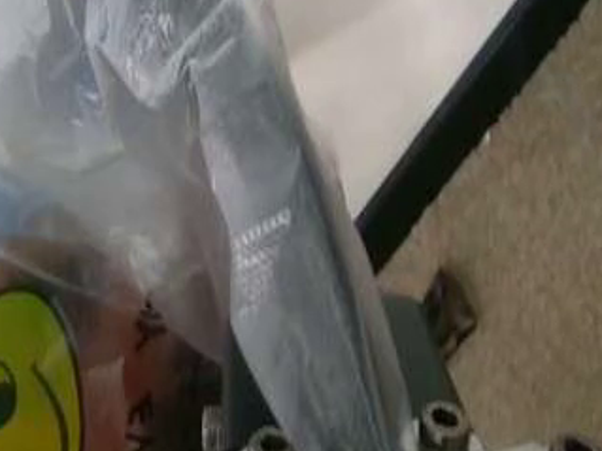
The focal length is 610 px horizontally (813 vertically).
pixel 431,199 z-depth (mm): 542
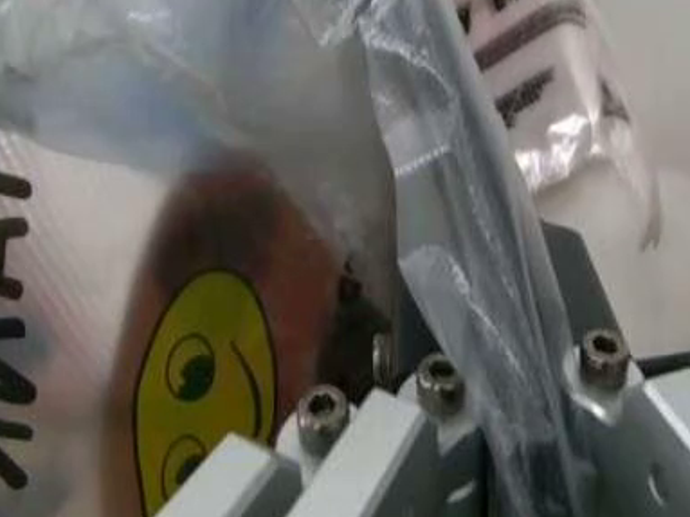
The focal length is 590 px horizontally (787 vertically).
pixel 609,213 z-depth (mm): 433
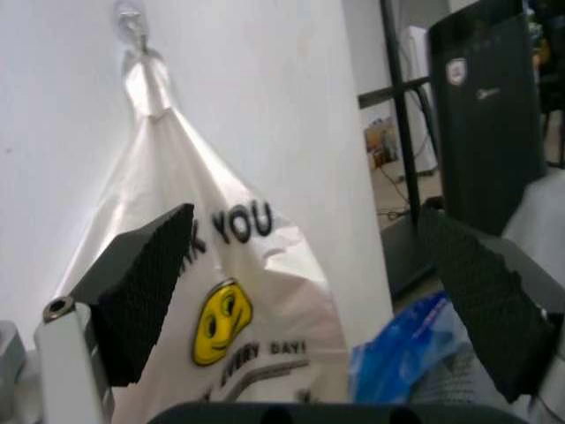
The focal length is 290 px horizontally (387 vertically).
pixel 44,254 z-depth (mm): 250
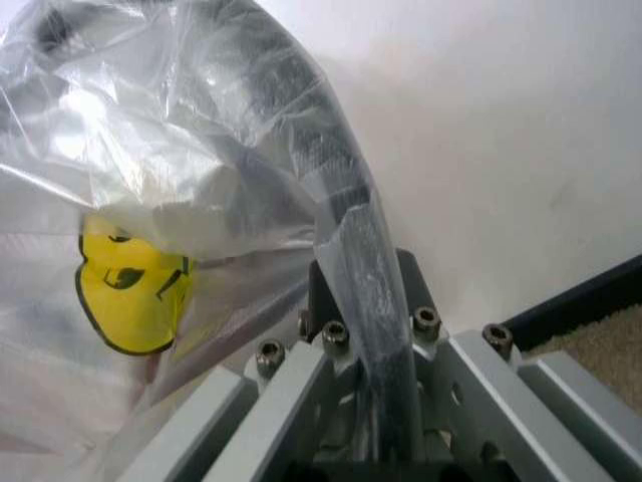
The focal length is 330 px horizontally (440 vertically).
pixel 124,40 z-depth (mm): 122
